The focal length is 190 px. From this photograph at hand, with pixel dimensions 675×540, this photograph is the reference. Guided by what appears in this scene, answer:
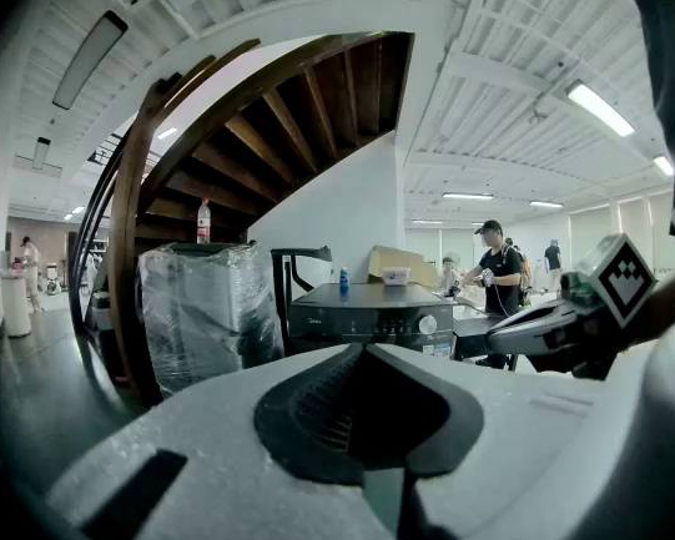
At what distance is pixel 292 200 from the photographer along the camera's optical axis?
205.8 cm

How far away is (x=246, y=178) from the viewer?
1.470m

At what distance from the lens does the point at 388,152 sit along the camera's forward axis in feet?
6.375

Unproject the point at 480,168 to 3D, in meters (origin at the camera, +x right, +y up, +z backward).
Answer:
(2.477, 1.749, -2.438)

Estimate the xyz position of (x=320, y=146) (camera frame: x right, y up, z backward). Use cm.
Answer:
(-20.5, 123.9, -167.9)

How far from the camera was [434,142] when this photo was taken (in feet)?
7.087

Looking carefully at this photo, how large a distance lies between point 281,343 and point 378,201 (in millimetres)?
1693

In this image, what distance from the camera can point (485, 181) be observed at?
308.2cm

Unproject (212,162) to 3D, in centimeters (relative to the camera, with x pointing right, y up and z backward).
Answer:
(-88.1, 70.9, -107.5)

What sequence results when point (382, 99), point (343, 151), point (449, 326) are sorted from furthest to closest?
point (343, 151), point (382, 99), point (449, 326)

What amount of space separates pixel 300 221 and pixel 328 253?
0.578 m

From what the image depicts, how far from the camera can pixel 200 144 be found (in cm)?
85.0

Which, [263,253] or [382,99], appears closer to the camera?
[263,253]

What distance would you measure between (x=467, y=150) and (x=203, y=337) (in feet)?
12.098

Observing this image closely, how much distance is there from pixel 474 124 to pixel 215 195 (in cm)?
299.3

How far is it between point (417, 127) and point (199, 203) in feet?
7.583

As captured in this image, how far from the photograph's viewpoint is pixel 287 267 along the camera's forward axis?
157.0 centimetres

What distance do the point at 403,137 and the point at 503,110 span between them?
1.269m

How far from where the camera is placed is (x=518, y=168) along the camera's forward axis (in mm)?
2229

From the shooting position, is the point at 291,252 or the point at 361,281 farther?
the point at 361,281

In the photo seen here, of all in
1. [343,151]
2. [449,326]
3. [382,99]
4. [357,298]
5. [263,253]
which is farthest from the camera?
[343,151]

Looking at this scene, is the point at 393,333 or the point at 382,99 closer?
the point at 393,333

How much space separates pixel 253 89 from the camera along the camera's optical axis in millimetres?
741
